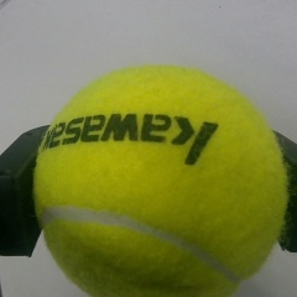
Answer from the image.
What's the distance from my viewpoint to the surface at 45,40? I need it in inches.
Around 9.7 in.

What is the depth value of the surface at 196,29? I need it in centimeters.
Around 22.3 cm.

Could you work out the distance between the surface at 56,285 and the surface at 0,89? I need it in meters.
Around 0.172 m.

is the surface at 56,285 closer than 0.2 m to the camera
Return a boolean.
True

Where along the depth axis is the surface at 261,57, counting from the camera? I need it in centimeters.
Around 20.2 cm.

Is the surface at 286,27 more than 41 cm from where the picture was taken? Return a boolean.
False

